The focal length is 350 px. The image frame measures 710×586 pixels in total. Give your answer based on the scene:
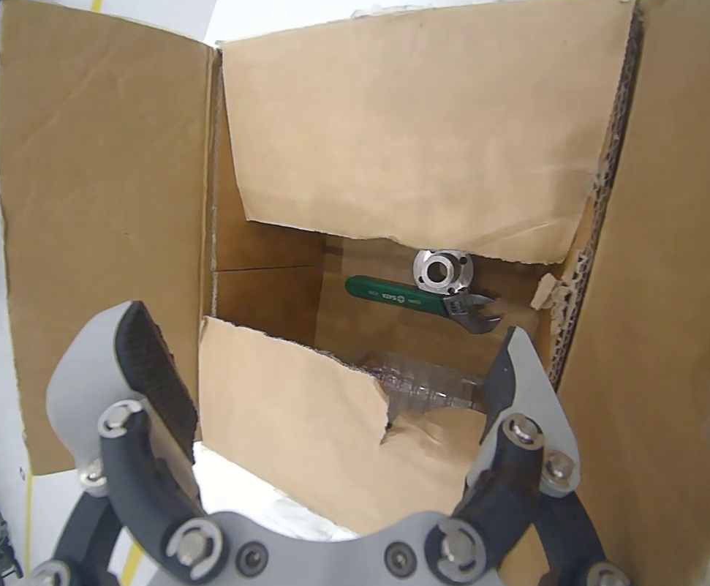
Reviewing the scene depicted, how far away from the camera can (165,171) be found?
9.29 inches

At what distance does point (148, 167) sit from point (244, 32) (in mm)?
297

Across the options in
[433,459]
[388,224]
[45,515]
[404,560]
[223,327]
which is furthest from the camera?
[45,515]

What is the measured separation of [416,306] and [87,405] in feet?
0.96

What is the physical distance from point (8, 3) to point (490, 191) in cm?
26.3

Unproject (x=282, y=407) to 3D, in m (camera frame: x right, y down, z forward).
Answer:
(-0.050, 0.080, 0.237)

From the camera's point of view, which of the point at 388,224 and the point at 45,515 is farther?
the point at 45,515

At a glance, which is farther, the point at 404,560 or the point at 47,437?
the point at 47,437

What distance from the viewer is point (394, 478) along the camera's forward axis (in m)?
0.20

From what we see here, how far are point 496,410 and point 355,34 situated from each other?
0.19 meters

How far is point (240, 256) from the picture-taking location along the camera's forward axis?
297 millimetres

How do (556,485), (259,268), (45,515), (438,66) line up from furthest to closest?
1. (45,515)
2. (259,268)
3. (438,66)
4. (556,485)

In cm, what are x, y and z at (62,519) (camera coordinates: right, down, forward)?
(-226.5, 175.3, 233.5)

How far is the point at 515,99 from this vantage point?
0.16 meters

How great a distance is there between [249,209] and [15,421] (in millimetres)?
3744

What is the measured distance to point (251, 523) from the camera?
0.06m

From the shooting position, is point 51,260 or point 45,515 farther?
point 45,515

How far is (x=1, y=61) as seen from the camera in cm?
16.2

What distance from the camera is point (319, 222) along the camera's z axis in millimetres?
246

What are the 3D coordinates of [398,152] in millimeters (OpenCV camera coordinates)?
(23, -77, 196)

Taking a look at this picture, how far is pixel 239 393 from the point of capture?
0.25m

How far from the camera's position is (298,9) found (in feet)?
1.26

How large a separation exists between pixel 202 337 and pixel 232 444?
0.291 feet
